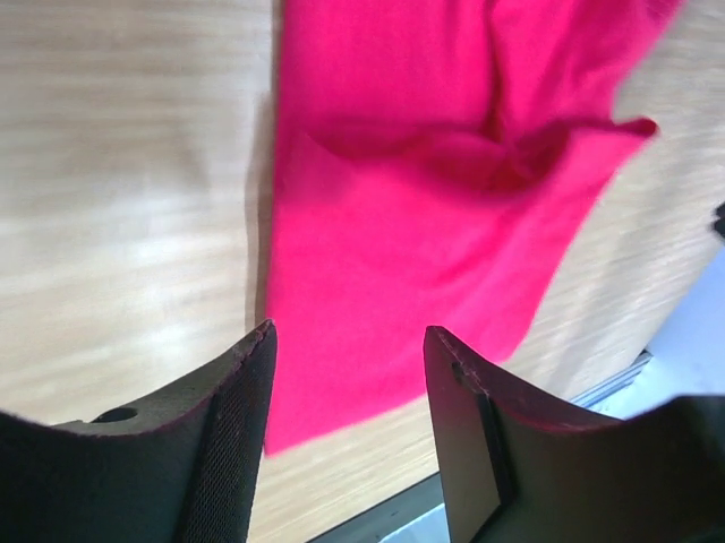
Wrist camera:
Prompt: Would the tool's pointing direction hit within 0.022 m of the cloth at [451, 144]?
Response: no

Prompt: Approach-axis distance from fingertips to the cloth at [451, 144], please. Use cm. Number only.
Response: 11.0

